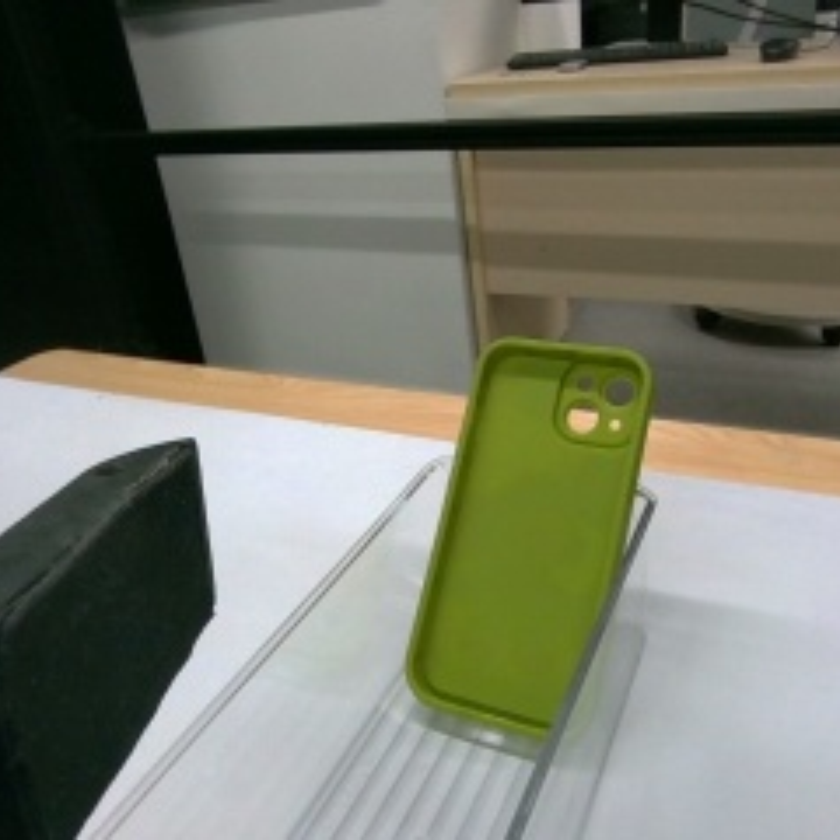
How long is the green case?
a: 13.0 inches
b: 6.0 inches
b
The green case width?
a: 0.9 inches
b: 1.6 inches
c: 3.0 inches
d: 5.4 inches
c
How far off is the green case from whoever took this picture?
a: 26.0 inches
b: 5.7 inches
c: 2.6 inches
d: 12.1 inches
d
